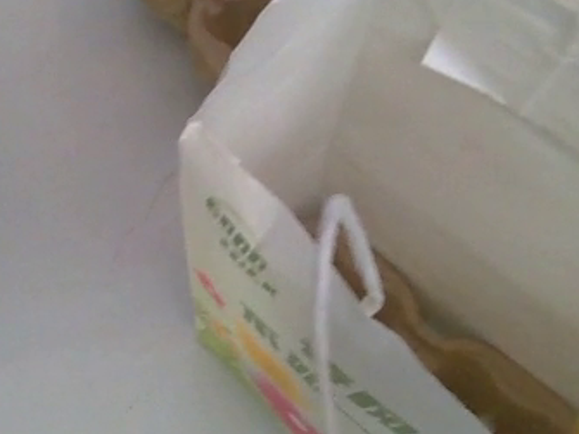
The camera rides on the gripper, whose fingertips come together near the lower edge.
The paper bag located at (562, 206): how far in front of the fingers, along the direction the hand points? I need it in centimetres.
Approximately 17.4 centimetres.
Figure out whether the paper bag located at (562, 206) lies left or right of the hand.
Right.
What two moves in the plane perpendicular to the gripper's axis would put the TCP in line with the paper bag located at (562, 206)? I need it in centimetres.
Right 13.5 centimetres; down 6.1 centimetres.
